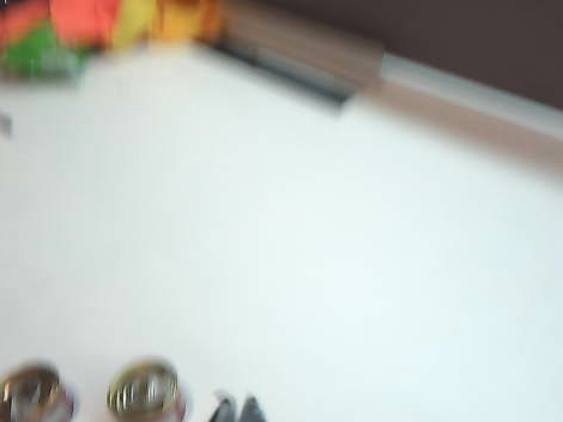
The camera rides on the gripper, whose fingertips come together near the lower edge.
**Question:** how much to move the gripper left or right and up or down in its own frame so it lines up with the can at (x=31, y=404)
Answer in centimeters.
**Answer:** 19.5 left, 27.6 down

